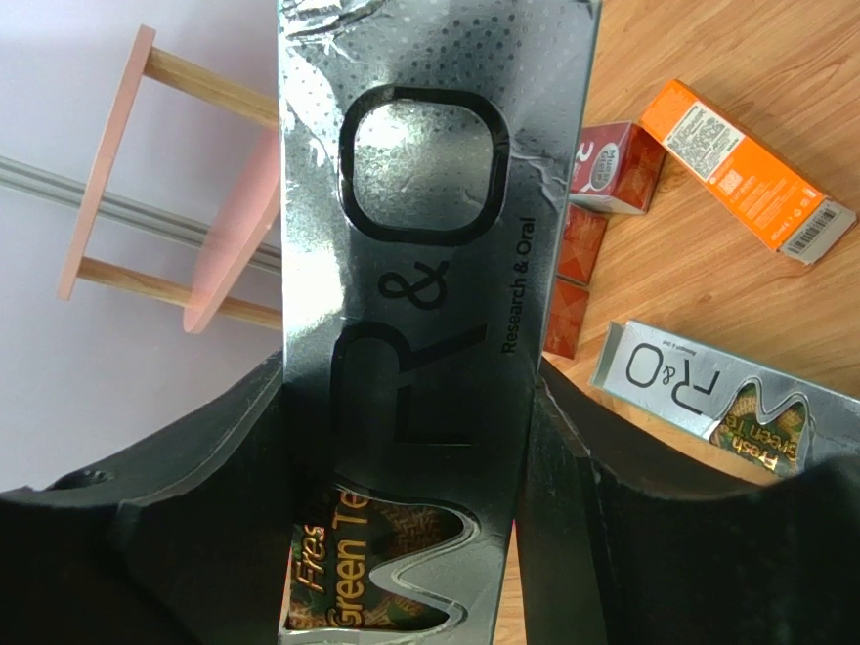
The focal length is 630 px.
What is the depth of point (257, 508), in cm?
9.9
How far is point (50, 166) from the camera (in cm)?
95.8
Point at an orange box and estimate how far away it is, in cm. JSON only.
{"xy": [798, 221], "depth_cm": 32.4}
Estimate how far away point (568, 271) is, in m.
0.484
